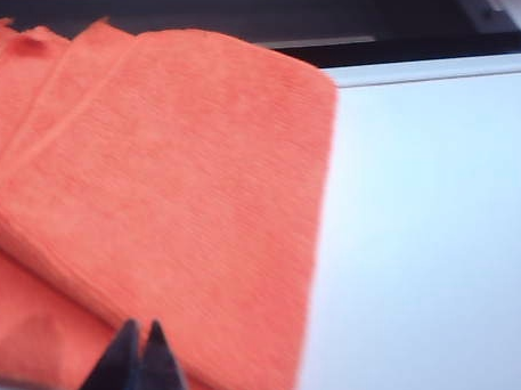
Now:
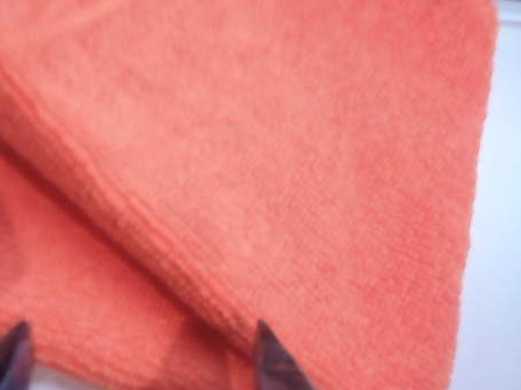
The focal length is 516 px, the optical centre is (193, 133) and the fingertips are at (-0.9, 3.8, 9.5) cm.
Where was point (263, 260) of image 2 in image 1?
[168, 295]
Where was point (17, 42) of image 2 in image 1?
out of view
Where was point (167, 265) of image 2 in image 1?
[101, 308]
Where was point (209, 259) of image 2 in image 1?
[129, 300]
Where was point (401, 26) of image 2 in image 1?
[264, 111]
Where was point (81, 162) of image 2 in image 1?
[40, 251]
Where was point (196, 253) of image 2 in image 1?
[120, 298]
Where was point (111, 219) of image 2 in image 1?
[63, 284]
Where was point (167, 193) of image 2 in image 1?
[99, 260]
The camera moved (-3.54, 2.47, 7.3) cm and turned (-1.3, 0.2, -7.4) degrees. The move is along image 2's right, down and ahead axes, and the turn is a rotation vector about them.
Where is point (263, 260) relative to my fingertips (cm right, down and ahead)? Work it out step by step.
Same point in image 1: (168, 295)
Lens distortion: small
Corrected for the turn = (168, 295) rotated by (1.3, -0.2, 7.4) degrees = (147, 278)
Disparity in x = 147 - 263 = -116 px
Pixels from centre = 147 - 193 = -46 px
Depth = (focal length * move right - pixels from centre * move ahead) / disparity = (516 * (-3.54) - (-46) * 7.3) / (-116) = (-1826.64 - (-335.8)) / (-116) = -1490.84 / (-116) = 12.9 cm
Right of the camera = (x - centre x) * depth / focal length = (263 - 193) * 12.9 / 516 = 1.8 cm
Down from the camera = (y - centre y) * depth / focal length = (260 - 133) * 12.9 / 516 = 3.2 cm
Offset = (right, down, depth) - fingertips = (1.8, 3.2, 12.9) - (-0.9, 3.8, 9.5) = (2.7, -0.6, 3.4) cm
Between the fingers? no
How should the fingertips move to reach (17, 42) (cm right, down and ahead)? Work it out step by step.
Same point in image 1: out of view, so can't triangulate
Depth ≈ 11.9 cm
Right of the camera = (x - centre x) * depth / focal length = (17 - 193) * 11.9 / 516 = -4.1 cm
Down from the camera = (y - centre y) * depth / focal length = (42 - 133) * 11.9 / 516 = -2.1 cm
Offset = (right, down, depth) - fingertips = (-4.1, -2.1, 11.9) - (-0.9, 3.8, 9.5) = (-3.2, -5.9, 2.4) cm
Between the fingers? no
